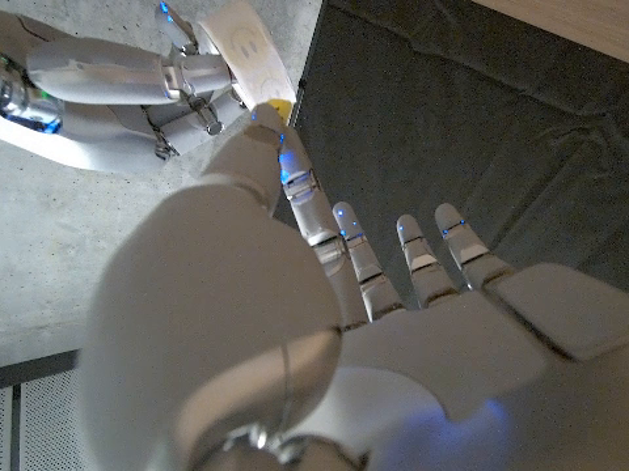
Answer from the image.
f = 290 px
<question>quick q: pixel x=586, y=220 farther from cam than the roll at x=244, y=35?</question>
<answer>Yes</answer>
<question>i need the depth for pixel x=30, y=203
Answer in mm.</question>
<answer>Approximately 908 millimetres.</answer>
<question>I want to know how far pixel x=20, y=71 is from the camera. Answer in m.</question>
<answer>Pixel x=20, y=71 sits about 0.179 metres away.</answer>
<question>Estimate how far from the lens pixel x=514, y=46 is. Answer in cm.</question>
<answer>It's 45.7 centimetres away.</answer>
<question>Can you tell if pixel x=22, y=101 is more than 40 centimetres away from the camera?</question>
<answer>No</answer>
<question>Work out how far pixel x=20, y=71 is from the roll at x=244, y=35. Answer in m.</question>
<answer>Roughly 0.118 metres in a straight line.</answer>
